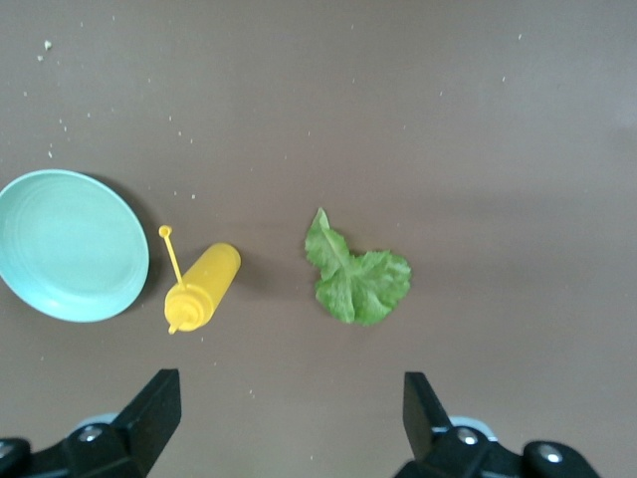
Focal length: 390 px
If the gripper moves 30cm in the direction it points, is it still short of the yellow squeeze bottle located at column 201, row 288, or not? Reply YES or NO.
NO
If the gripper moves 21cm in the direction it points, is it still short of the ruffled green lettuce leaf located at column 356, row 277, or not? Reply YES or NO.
YES
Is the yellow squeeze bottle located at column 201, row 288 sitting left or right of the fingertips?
left
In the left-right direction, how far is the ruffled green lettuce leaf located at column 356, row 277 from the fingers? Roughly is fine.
0.06m to the right
